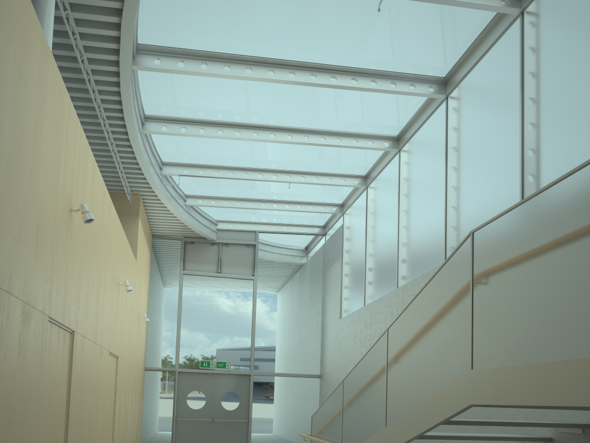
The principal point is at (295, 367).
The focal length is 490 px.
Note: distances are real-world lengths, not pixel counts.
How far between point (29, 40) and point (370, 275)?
7.59m

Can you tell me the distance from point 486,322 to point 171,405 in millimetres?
10585

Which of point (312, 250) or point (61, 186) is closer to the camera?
point (61, 186)

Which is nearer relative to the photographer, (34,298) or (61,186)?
(34,298)

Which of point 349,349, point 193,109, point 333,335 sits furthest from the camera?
point 333,335

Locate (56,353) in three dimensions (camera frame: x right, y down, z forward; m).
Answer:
(-2.22, -0.13, 4.56)

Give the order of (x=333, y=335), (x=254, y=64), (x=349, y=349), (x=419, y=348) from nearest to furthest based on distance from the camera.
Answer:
1. (x=419, y=348)
2. (x=254, y=64)
3. (x=349, y=349)
4. (x=333, y=335)

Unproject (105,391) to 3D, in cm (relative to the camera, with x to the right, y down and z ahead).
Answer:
(-274, 34, 708)

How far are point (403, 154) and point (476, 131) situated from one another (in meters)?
2.45

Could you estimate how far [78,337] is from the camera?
5.28m

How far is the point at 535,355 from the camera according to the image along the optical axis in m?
2.83

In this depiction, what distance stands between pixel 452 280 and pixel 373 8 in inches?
162

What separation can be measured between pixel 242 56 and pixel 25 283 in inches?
190

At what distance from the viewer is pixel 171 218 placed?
456 inches

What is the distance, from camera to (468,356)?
11.5 ft

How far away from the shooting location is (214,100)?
24.9 ft

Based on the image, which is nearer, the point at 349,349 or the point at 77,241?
the point at 77,241

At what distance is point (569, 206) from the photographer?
2.62 metres

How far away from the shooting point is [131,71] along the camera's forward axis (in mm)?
6338

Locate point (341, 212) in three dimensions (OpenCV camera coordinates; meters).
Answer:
(1.16, -3.89, 12.25)

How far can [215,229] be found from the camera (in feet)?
43.4

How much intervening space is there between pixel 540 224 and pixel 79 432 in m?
4.97

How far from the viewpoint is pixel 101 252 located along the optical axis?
6309 mm
